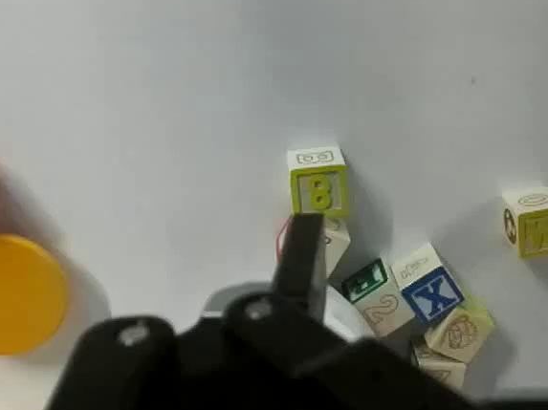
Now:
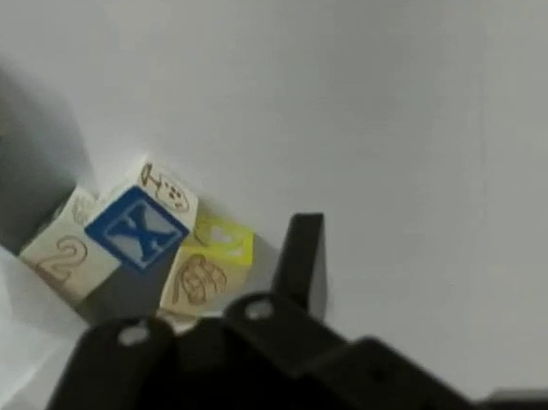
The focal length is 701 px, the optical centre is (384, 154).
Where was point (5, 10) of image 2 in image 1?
[370, 142]
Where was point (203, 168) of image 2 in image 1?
[459, 255]
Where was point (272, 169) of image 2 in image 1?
[502, 260]
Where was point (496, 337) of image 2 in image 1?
out of view
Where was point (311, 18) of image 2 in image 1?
out of view
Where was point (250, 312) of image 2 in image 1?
on the gripper
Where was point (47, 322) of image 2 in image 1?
hidden
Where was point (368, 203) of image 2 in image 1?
out of view
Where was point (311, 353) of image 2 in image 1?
on the gripper
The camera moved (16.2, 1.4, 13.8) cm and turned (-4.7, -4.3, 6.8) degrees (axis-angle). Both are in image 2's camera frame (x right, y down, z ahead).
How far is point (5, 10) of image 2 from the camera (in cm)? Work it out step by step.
Same point in image 1: (370, 142)
Lens distortion: small
Corrected for the turn = (370, 142) rotated by (4.7, 4.3, -6.8) degrees = (418, 83)
Disparity in x = 418 - 5 = 413 px
Pixels from centre = 418 - 384 = 34 px
Depth = (focal length · move right - pixels from centre · move ahead) / disparity = (701 · 16.2 - 34 · 13.8) / 413 = (11356.2 - 469.2) / 413 = 10887 / 413 = 26.4 cm
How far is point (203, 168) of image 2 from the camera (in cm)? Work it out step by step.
Same point in image 1: (459, 255)
Lens distortion: small
Corrected for the turn = (459, 255) rotated by (4.7, 4.3, -6.8) degrees = (520, 185)
Disparity in x = 520 - 203 = 317 px
Pixels from centre = 520 - 384 = 136 px
Depth = (focal length · move right - pixels from centre · move ahead) / disparity = (701 · 16.2 - 136 · 13.8) / 317 = (11356.2 - 1876.8) / 317 = 9479.4 / 317 = 29.9 cm
